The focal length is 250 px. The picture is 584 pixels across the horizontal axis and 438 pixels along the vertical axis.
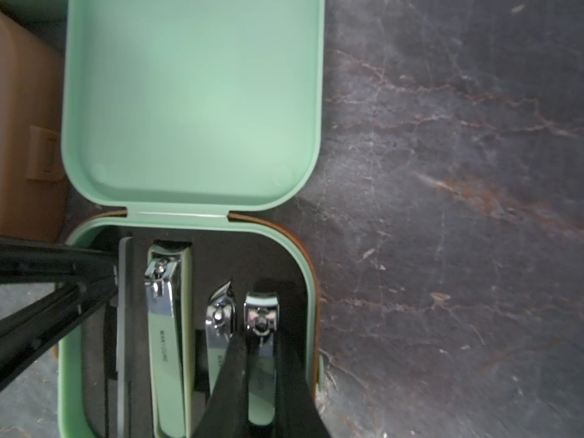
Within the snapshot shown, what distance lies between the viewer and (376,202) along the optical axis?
0.351 feet

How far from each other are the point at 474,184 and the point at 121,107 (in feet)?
0.487

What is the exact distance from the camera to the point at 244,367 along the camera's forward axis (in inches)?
2.99

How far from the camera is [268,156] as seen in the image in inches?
3.92

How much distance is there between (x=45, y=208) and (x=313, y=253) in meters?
0.130

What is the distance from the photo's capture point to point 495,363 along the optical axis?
0.108 m

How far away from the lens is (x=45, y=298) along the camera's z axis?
0.079 m

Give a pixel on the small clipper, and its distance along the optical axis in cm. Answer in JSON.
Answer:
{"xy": [260, 322], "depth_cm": 8.7}

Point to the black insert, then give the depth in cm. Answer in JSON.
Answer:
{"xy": [260, 258], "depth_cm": 9.9}

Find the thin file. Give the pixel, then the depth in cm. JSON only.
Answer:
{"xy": [123, 303], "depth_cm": 9.9}

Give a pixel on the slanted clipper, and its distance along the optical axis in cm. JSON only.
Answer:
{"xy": [218, 318], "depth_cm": 9.2}

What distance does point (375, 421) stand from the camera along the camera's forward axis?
111 mm

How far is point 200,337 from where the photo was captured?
101 millimetres

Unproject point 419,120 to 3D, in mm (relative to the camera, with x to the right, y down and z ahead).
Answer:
(50, -37, 105)

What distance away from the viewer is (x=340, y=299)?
0.358 ft

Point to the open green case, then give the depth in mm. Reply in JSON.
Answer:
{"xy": [191, 102], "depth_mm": 97}

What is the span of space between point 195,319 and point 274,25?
11.8cm

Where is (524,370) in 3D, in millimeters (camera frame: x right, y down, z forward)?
(89, 55, 108)

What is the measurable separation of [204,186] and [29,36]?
96 millimetres
